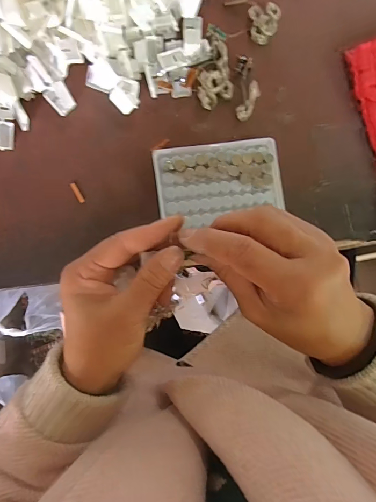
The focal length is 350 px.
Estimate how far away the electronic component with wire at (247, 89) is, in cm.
36.7
